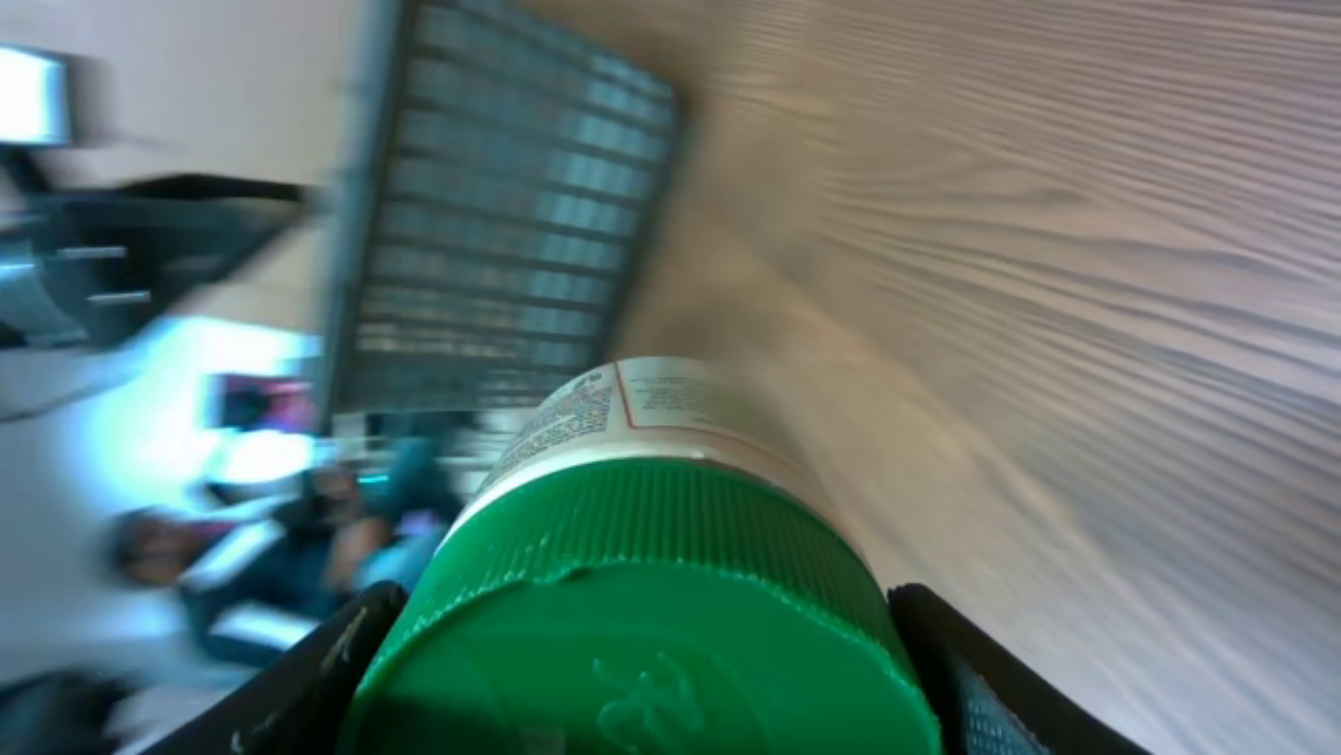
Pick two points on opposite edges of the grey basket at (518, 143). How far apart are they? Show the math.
Real span ≈ 26.5 cm
Opposite edges: (343, 198), (645, 245)
Span in pixels = √((645 − 343)² + (245 − 198)²) = 306 px
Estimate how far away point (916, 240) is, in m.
0.384
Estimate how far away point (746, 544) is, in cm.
7.0
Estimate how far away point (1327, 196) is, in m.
0.233
